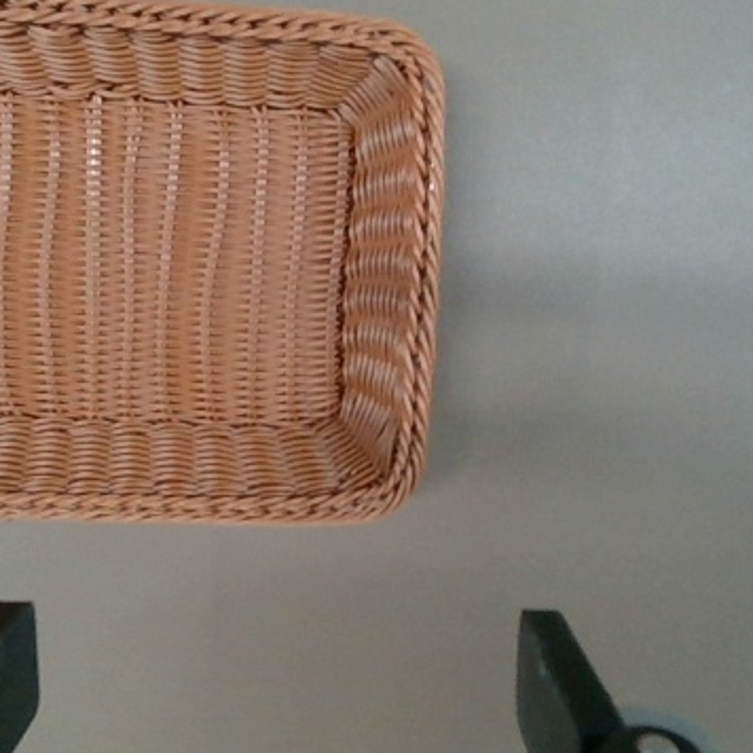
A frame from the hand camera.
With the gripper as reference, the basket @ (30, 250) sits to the left.
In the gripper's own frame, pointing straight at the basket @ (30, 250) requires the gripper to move up.
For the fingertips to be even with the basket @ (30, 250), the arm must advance 27.5 cm.
